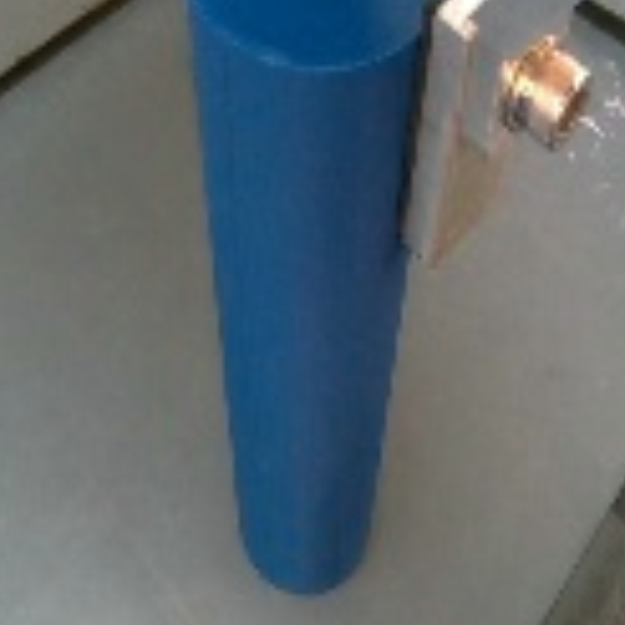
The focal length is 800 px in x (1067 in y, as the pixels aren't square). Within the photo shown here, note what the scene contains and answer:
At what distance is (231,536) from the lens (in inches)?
9.29

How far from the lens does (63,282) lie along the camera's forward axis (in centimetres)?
27.7

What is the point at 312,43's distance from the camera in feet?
0.376

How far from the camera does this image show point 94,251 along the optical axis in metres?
0.283

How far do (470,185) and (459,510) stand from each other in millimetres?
125

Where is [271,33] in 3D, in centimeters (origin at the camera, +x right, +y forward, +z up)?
(-0.6, 11.6, 3.1)

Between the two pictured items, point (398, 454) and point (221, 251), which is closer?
point (221, 251)

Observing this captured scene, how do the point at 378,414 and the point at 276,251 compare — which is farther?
the point at 378,414

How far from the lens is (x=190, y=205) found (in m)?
0.293

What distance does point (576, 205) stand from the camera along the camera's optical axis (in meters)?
0.295

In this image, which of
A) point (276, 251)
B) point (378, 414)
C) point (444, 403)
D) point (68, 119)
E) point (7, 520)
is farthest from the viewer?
point (68, 119)

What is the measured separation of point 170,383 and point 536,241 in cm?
13.5

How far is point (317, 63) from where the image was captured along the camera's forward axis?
11.2cm

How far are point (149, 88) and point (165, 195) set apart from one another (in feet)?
0.146

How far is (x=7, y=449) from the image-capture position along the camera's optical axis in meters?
0.248

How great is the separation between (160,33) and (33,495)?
0.533 ft

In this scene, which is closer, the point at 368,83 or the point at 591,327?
the point at 368,83

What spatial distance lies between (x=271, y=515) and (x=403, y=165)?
9.1cm

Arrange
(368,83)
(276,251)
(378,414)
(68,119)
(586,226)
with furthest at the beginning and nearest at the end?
(68,119) → (586,226) → (378,414) → (276,251) → (368,83)

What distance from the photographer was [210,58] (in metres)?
0.121

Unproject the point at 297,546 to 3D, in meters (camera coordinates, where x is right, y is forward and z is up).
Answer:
(-0.004, 0.206, -0.045)

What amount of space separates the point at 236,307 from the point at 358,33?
51 mm

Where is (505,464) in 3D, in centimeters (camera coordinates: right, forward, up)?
(6.0, 24.8, -3.5)
